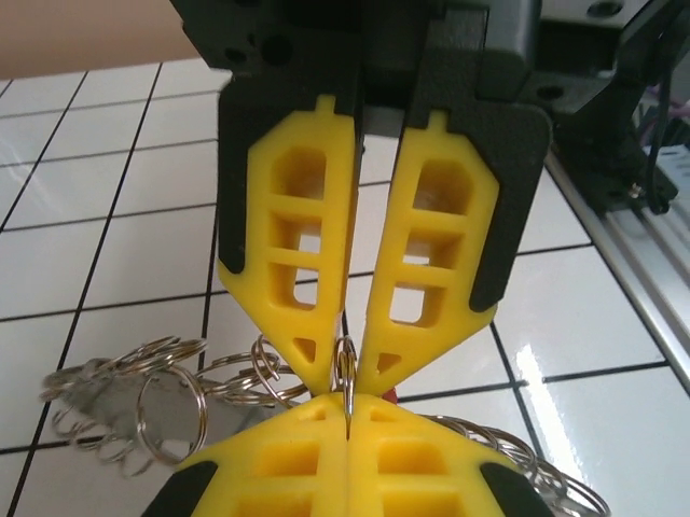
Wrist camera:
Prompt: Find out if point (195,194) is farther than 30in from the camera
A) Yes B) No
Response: B)

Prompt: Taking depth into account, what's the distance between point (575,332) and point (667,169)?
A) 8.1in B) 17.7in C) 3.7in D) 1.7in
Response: A)

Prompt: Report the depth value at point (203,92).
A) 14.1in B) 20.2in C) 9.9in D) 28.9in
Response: B)

